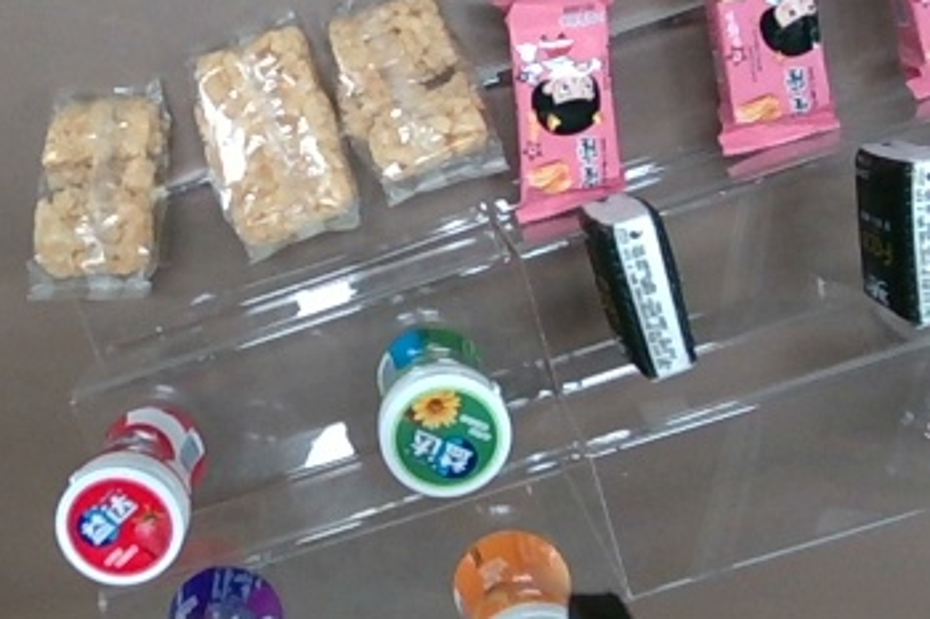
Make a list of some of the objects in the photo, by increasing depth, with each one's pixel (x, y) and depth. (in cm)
black small box: [628, 248]; 44.0 cm
beige wrapped snack bar: [280, 174]; 53.2 cm
beige wrapped snack bar: [104, 158]; 53.8 cm

